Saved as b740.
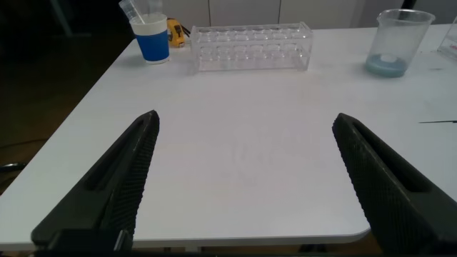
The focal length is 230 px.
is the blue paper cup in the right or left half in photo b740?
Left
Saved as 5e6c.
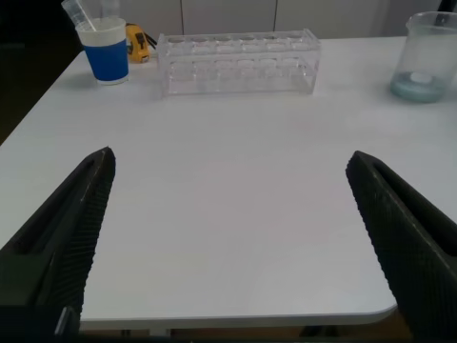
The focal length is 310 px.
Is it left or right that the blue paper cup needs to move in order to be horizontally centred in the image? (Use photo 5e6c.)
Right
